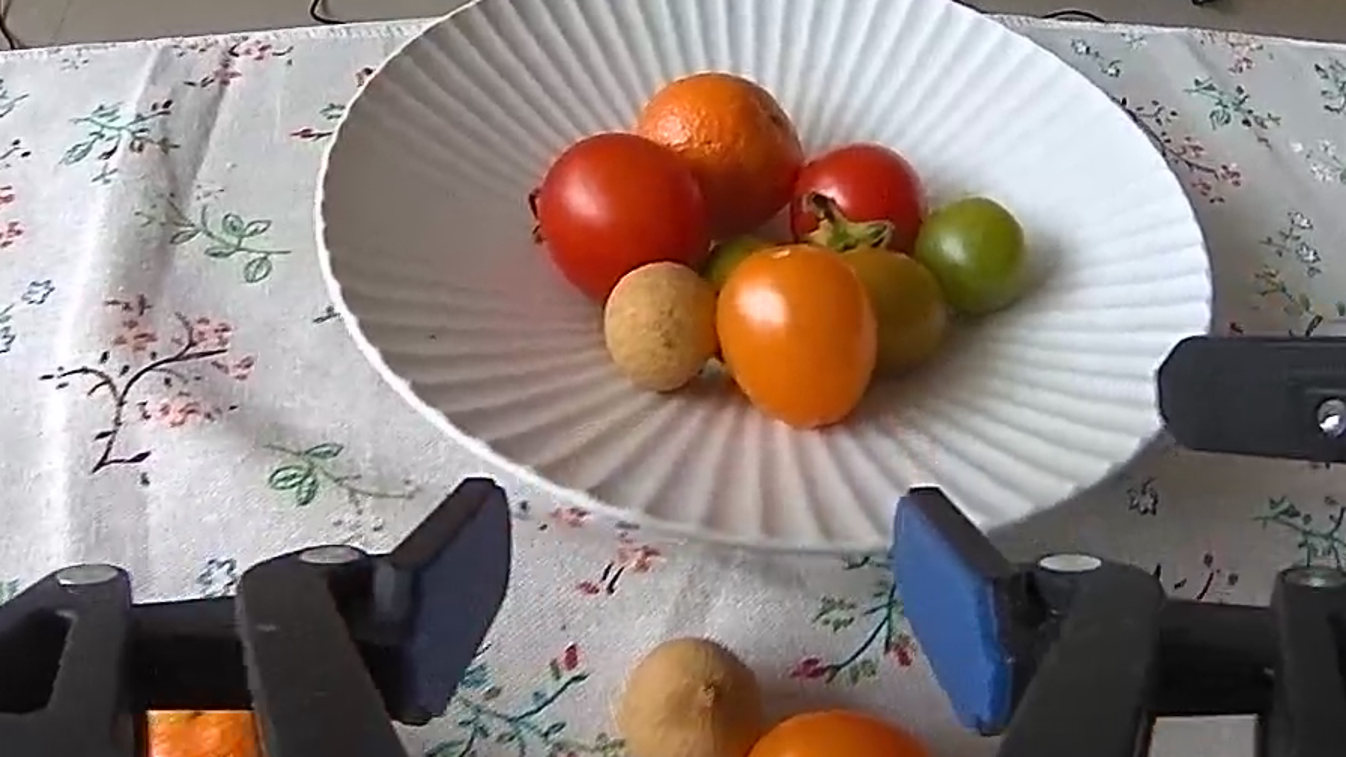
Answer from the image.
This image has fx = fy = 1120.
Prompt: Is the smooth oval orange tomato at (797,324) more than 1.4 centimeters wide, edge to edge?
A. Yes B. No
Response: A

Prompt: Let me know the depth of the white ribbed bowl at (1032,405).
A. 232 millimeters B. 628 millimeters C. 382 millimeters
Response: A

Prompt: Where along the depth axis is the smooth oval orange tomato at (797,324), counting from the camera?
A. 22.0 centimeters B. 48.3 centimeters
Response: A

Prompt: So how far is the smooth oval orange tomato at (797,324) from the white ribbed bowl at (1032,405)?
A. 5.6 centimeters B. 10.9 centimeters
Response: A

